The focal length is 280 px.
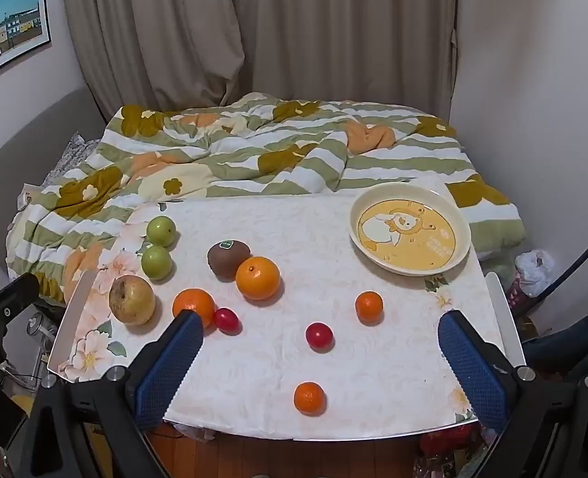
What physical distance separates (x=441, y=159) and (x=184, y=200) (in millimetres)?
839

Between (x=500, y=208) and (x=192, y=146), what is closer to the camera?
(x=500, y=208)

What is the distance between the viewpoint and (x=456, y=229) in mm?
403

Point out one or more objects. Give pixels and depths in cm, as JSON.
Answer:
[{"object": "brown kiwi", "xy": [228, 258], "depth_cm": 38.3}, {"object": "cream plate", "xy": [456, 257], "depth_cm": 35.3}, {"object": "yellow-brown pear", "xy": [131, 299], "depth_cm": 32.3}, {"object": "small tangerine", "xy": [369, 305], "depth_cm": 31.8}, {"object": "table", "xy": [364, 379], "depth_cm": 28.4}, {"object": "striped floral blanket", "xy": [228, 161], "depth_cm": 95.6}]

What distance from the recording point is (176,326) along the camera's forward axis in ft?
0.311

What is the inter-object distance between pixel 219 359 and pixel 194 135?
3.332 ft

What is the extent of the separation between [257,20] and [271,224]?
4.084ft

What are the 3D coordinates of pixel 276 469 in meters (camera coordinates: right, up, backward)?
(-0.086, -0.806, -0.727)

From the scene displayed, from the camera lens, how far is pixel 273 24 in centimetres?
109.1

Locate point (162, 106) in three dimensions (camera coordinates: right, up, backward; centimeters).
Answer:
(-77.9, 75.4, -135.1)

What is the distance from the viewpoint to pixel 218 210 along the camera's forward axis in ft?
1.674

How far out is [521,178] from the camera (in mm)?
726

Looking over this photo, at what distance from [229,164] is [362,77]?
0.931 meters

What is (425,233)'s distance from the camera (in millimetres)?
417

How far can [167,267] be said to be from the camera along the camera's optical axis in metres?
0.400

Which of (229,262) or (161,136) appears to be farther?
(161,136)

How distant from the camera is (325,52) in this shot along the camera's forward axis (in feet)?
4.006

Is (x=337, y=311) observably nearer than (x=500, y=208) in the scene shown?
Yes
